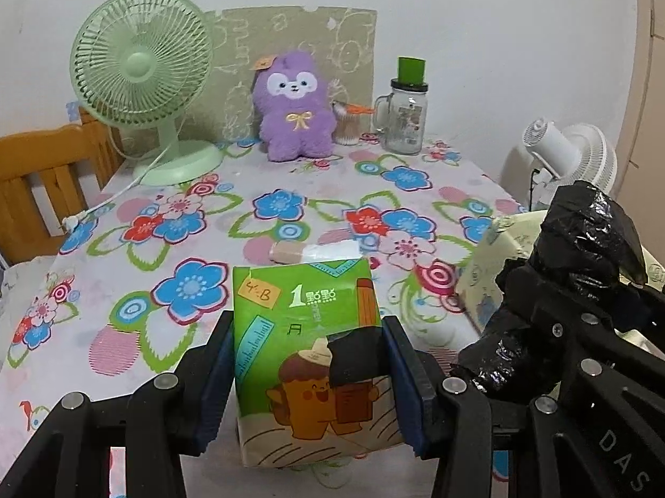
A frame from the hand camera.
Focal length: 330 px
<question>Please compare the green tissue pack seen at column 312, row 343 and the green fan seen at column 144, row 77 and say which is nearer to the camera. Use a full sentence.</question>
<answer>Of the green fan seen at column 144, row 77 and the green tissue pack seen at column 312, row 343, the one nearer the lens is the green tissue pack.</answer>
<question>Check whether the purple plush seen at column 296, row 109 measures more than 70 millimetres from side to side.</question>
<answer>yep</answer>
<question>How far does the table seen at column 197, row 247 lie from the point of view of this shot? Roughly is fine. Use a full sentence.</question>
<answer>The range from the camera to the table seen at column 197, row 247 is 378 millimetres.</answer>
